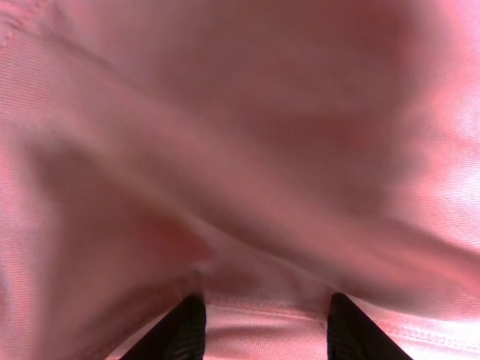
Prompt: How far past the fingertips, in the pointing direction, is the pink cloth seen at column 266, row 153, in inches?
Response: 0.4

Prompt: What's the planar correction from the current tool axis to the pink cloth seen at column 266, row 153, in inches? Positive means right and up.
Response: 0.1, 1.7

